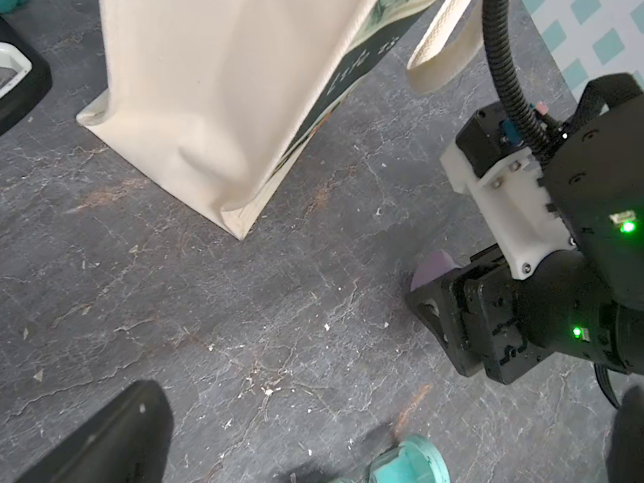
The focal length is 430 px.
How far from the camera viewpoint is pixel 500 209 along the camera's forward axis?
240 millimetres

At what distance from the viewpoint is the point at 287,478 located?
0.285 meters

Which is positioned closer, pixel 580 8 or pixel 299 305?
pixel 299 305

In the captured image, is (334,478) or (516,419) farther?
(516,419)

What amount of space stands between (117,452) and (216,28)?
17.6 centimetres

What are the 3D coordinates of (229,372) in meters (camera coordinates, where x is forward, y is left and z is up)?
(0.299, 0.067, -0.088)

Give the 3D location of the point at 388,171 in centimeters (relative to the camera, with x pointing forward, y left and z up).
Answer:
(41.6, -6.1, 6.0)

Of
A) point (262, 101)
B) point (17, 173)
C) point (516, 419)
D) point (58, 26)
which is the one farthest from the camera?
point (516, 419)

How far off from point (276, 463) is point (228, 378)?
6.4 centimetres

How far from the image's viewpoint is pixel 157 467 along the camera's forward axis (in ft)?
0.283

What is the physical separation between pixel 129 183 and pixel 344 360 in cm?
20.8

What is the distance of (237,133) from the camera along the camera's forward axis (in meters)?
0.245

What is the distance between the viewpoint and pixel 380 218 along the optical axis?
41.2 cm

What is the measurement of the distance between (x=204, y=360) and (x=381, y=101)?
29.3 centimetres

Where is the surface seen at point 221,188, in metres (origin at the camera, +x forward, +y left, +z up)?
(0.279, 0.065, 0.031)

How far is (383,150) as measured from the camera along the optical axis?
1.388 feet

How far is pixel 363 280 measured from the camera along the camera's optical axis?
0.377 meters

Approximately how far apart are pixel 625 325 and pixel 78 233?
12.54 inches

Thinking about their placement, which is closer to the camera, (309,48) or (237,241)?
(309,48)

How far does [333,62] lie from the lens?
0.185m

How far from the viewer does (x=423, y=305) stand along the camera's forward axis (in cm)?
28.4

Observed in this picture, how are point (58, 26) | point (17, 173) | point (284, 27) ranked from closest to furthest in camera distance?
point (284, 27)
point (17, 173)
point (58, 26)

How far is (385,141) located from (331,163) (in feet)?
0.222
